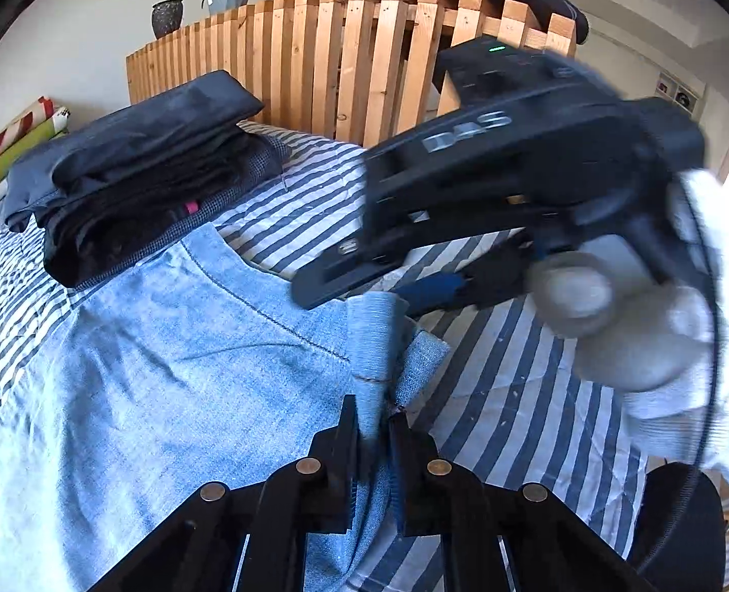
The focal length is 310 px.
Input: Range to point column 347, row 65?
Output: 39.0 cm.
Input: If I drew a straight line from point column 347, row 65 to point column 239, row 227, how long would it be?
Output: 32.1 cm.
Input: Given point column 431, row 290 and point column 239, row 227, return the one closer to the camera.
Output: Point column 431, row 290.
